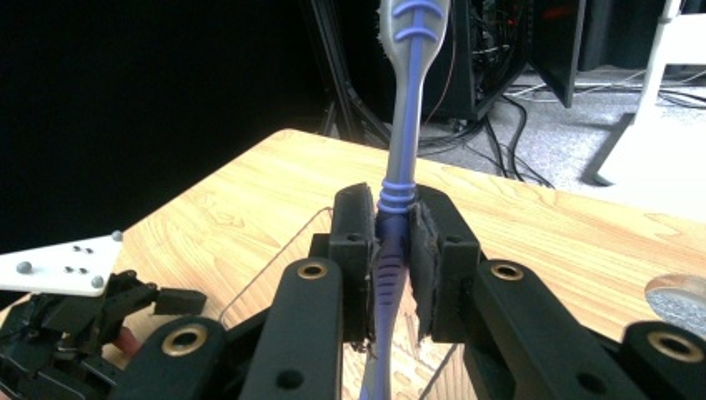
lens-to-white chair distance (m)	1.227
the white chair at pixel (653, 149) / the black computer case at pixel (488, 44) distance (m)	0.755
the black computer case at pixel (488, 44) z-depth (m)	1.581
